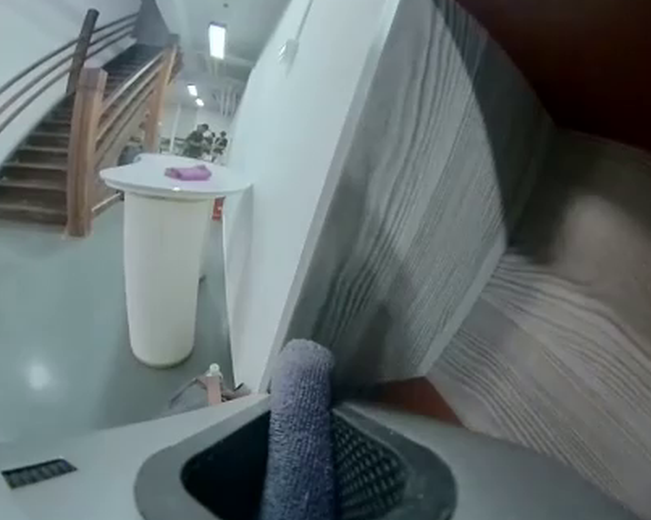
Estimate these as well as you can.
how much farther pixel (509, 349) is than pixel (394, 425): 0.056 m
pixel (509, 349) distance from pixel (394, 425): 0.108 m
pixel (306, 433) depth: 0.077 m
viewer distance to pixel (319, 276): 0.098 m
